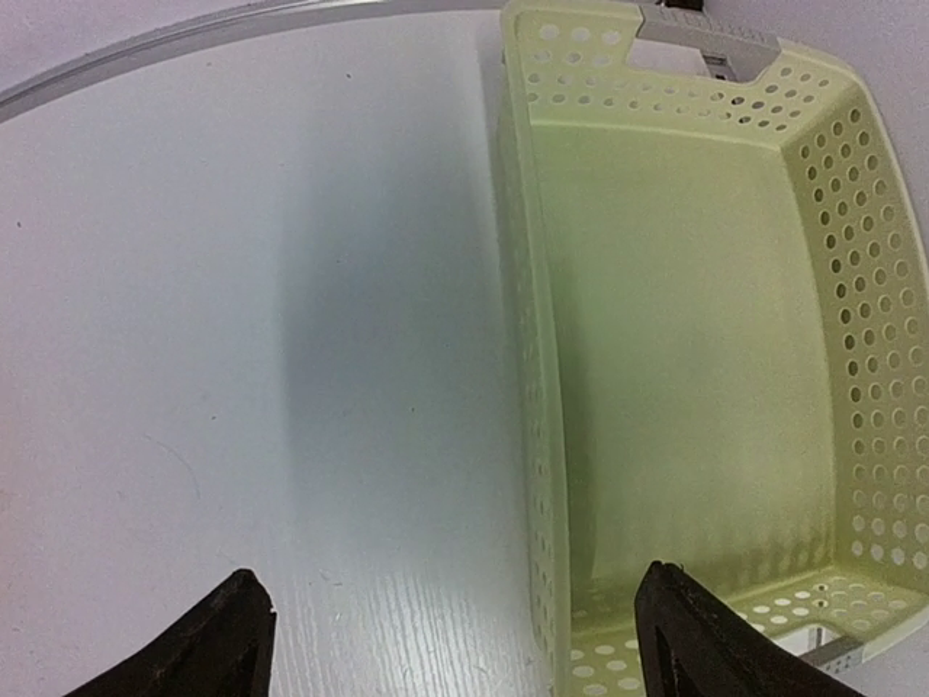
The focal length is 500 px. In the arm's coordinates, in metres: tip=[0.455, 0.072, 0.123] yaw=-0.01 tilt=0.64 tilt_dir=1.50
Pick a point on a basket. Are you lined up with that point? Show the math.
Basket: pixel (711, 238)
Spot straight below the gripper: (444, 515)
Error right in the image ≈ 0.148 m
Error up in the image ≈ 0.136 m
Image right, in the arm's axes = (cos(yaw), sin(yaw)) = (cos(-0.01), sin(-0.01)) = (1.000, -0.010)
Image up, in the arm's axes = (-sin(yaw), cos(yaw)) = (0.010, 1.000)
Move = error right × image right + error up × image up = 0.148 × (1.000, -0.010) + 0.136 × (0.010, 1.000) = (0.149, 0.135) m
New position = tip + move = (0.455, 0.072) + (0.149, 0.135) = (0.604, 0.207) m
Distance to move = √(0.149² + 0.135²) = 0.201 m
Lined up (within 0.02 m)? 0.201 ≥ 0.02, so no
